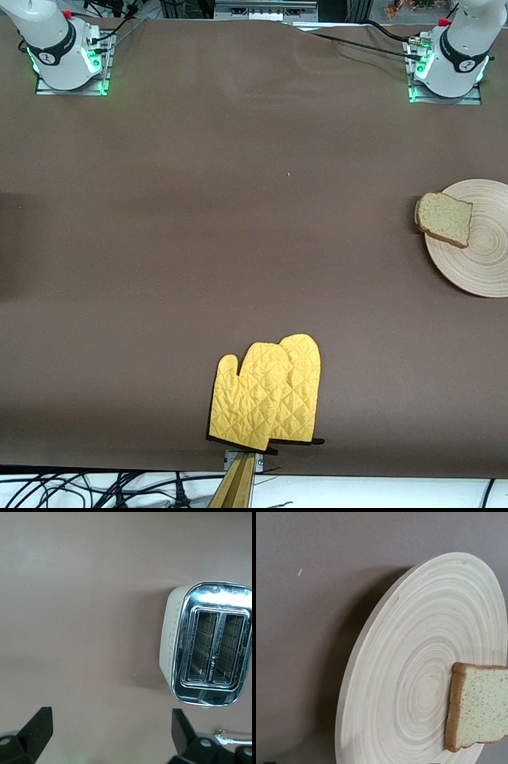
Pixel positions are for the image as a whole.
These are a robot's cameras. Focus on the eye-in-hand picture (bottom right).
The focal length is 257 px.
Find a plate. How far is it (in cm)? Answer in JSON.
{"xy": [407, 709], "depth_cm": 27.9}
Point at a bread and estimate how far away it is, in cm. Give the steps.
Pixel: (487, 704)
Edges: (481, 743), (491, 666)
Apparent size = sqrt((491 - 481)**2 + (743 - 666)**2) = 78 px
Actual size ~ 10.7 cm
Distance = focal length * actual size / apparent size = 257 * 10.7 / 78 = 35.3 cm
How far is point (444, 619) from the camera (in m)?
0.28
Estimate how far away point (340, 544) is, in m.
0.19
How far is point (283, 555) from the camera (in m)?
0.17
